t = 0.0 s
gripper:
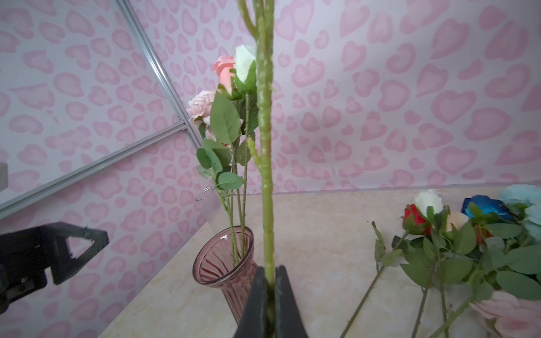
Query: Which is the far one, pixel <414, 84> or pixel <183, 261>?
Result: pixel <183, 261>
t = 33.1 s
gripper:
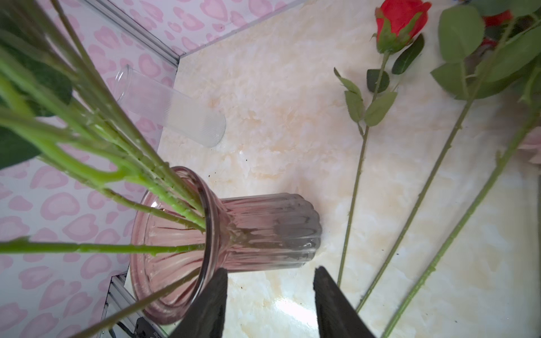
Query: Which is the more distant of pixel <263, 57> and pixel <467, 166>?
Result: pixel <263, 57>
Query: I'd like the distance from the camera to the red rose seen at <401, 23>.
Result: ~239 millimetres
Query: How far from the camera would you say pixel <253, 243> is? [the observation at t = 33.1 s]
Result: ~177 millimetres
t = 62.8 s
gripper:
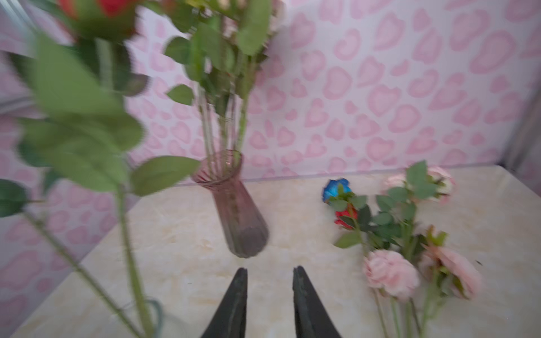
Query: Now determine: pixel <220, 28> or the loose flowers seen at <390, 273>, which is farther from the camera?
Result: the loose flowers seen at <390, 273>
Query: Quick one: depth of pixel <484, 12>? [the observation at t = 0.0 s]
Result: ~349 millimetres
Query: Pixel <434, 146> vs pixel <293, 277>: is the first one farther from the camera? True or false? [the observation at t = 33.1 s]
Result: false
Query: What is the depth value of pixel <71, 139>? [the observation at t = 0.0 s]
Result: ~595 millimetres
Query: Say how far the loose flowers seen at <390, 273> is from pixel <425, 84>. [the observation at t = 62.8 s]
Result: ~404 millimetres
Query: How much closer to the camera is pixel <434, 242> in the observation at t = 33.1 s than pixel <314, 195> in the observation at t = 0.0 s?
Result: 466 millimetres
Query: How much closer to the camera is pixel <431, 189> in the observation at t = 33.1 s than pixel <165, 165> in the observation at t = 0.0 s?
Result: 587 millimetres
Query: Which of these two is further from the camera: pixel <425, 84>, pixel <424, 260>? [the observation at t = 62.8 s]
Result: pixel <425, 84>
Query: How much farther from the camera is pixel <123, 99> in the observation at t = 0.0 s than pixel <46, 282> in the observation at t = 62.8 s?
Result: 175 millimetres
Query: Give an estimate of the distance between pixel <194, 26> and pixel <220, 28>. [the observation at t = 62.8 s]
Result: ~77 millimetres
